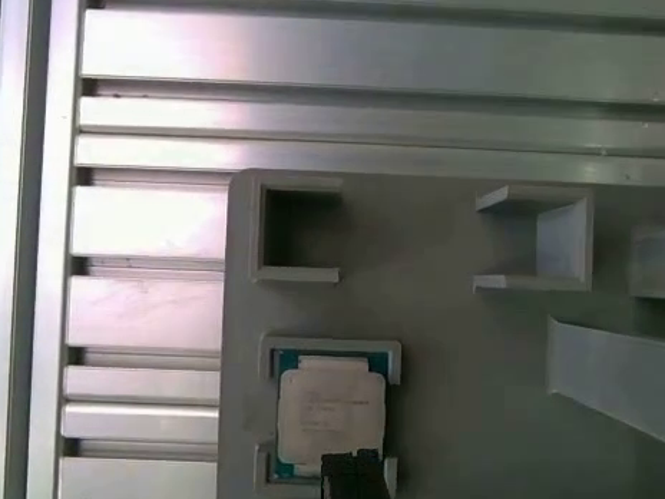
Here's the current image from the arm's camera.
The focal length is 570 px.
* **point (x=584, y=238) vs point (x=657, y=155) closest:** point (x=584, y=238)
* **depth of the grey holder seen at (x=465, y=377) (cm):** 25
* **depth at the cpu seen at (x=330, y=413) (cm):** 23
* **point (x=343, y=93) depth estimate (cm):** 26
* **point (x=449, y=40) camera distance (cm):** 26
